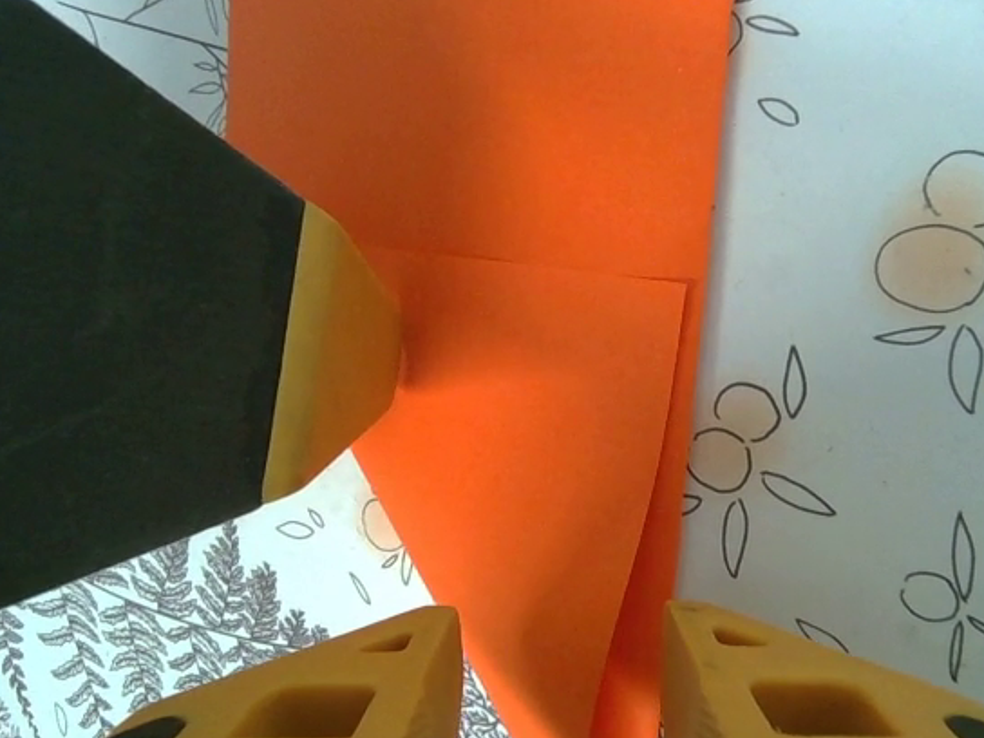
(1) How does the arm need to move the fingertips, in the gripper frame, to reach the orange paper seen at (476, 102)?
Solution: The orange paper seen at (476, 102) is 0.5 inches left, 2.4 inches up and 2.0 inches forward.
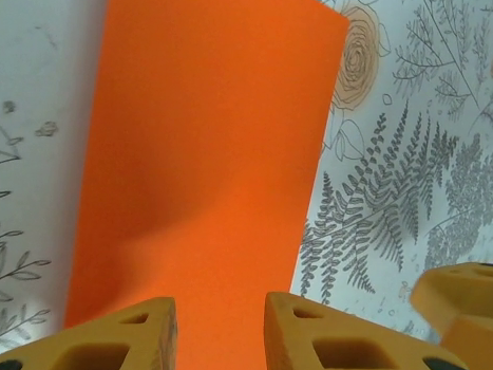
(2) How does the arm need to move the fingertips, in the gripper frame, to reach the orange paper seen at (222, 54)?
Solution: The orange paper seen at (222, 54) is 0.0 inches right, 1.9 inches up and 1.7 inches forward.
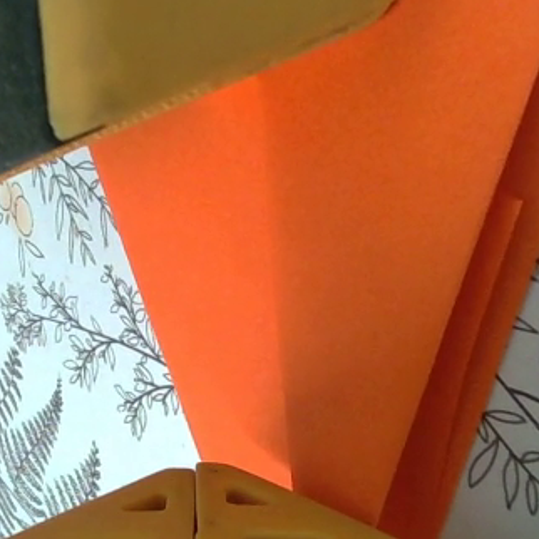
(3) How does the arm need to move the fingertips, in the gripper frame, to reach the orange sheet seen at (300, 211)?
Solution: The orange sheet seen at (300, 211) is 0.6 inches right, 1.5 inches up and 0.6 inches forward.
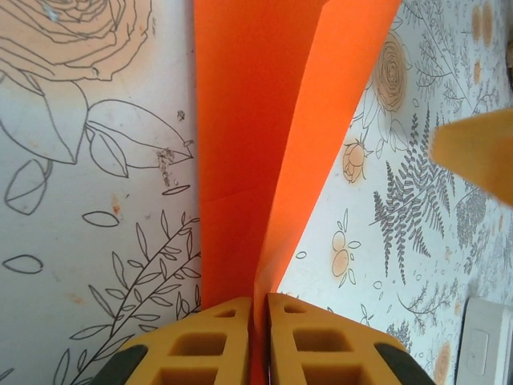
(4) How does the arm need to move the fingertips, in the gripper frame, to reach the creased bright orange paper sheet seen at (284, 66)?
Solution: The creased bright orange paper sheet seen at (284, 66) is 0.2 inches right, 2.6 inches up and 0.9 inches forward.
